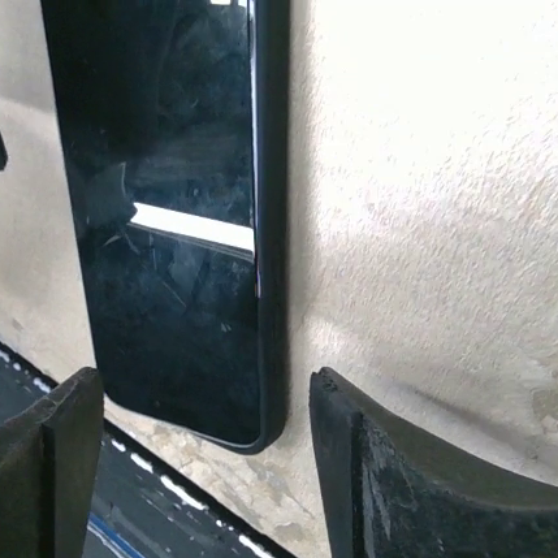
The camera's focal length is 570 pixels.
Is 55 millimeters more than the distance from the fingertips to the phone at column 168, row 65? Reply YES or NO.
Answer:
NO.
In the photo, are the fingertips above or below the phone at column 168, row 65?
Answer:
Below.
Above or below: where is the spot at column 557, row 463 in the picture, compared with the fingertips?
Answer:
Below.
